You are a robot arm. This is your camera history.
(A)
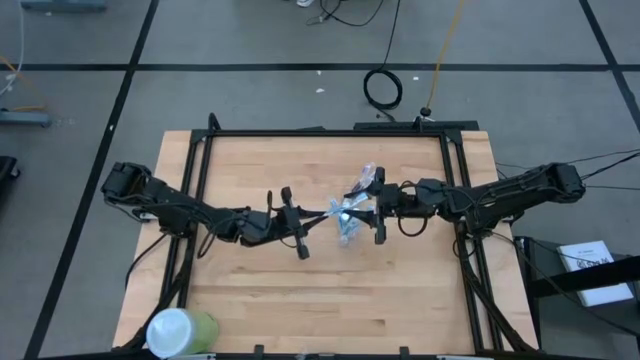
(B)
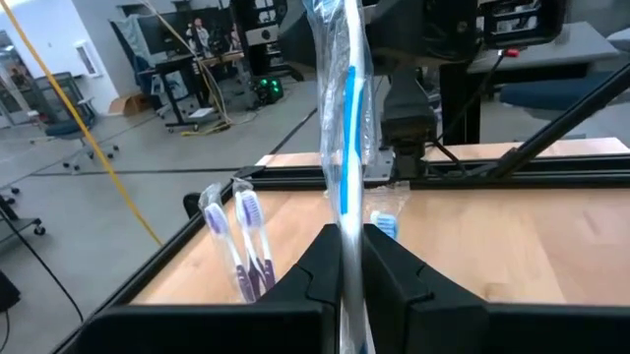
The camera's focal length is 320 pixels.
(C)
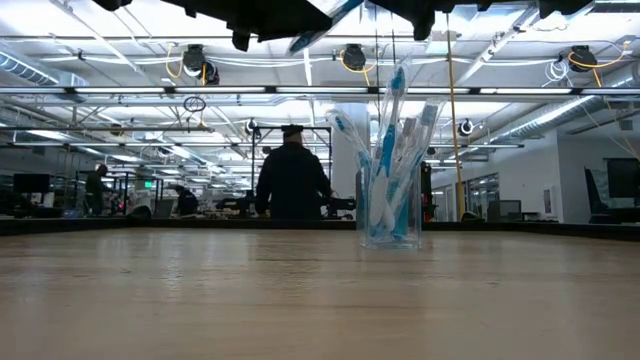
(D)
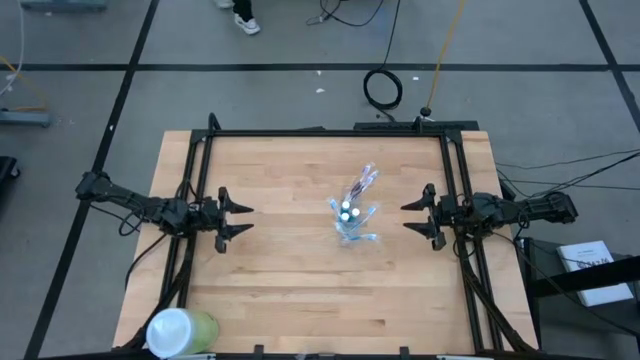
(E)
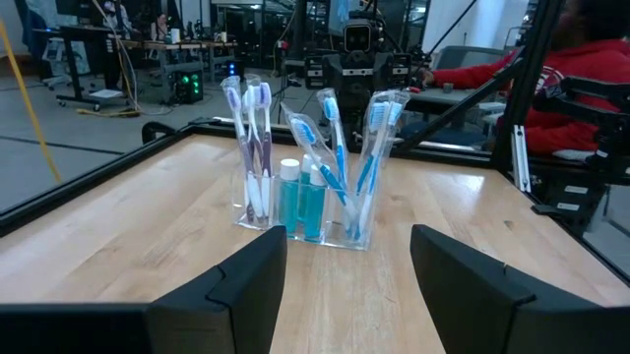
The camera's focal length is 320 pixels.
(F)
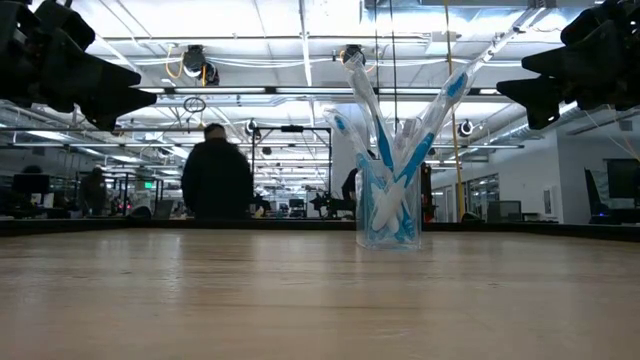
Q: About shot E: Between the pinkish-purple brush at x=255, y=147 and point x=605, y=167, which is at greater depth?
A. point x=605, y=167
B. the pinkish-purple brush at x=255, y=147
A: A
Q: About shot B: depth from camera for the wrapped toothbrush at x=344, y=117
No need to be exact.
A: 0.1 m.
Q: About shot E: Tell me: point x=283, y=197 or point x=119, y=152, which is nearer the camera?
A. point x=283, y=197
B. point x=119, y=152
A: A
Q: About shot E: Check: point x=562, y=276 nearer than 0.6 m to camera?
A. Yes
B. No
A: A
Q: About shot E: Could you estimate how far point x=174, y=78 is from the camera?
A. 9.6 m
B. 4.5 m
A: B
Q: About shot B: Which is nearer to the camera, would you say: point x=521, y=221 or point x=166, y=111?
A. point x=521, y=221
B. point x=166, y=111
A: A
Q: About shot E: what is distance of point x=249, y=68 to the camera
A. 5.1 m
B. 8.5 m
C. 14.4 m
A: A
